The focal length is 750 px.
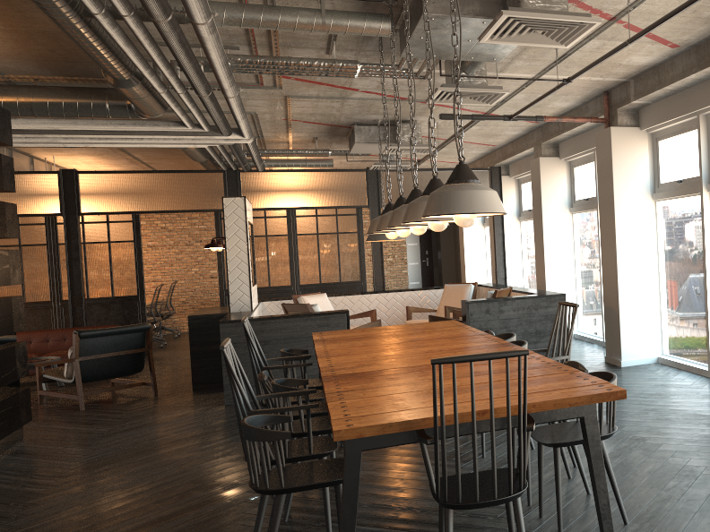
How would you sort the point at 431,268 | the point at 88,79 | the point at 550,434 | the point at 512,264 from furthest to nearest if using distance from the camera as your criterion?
the point at 431,268
the point at 512,264
the point at 88,79
the point at 550,434

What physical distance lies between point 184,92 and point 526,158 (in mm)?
6927

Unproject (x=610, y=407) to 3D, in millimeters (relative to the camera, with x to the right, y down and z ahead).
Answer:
(1198, 705, 3498)

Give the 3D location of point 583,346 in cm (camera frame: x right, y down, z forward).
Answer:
(292, 109, 971)

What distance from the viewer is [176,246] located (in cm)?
1701

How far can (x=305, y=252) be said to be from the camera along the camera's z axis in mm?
13438

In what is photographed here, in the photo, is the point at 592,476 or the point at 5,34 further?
the point at 5,34

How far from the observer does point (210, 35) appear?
4.83 m

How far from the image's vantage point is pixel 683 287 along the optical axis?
7329 mm

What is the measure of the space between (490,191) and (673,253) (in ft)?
16.9

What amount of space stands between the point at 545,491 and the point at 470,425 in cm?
135

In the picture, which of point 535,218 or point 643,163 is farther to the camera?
point 535,218

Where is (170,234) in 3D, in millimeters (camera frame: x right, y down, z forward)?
(-3383, -632, 16983)

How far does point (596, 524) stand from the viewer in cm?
357

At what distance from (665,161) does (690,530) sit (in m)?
5.29

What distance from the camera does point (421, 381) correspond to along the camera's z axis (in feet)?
12.2

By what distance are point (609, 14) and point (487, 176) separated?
7.32m

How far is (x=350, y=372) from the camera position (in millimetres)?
4217

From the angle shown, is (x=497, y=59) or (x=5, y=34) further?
(x=5, y=34)

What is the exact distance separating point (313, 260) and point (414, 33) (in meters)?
8.48

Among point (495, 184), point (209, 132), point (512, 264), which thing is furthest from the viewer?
point (512, 264)

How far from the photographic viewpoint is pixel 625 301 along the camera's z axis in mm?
7817

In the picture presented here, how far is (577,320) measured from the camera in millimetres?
10676
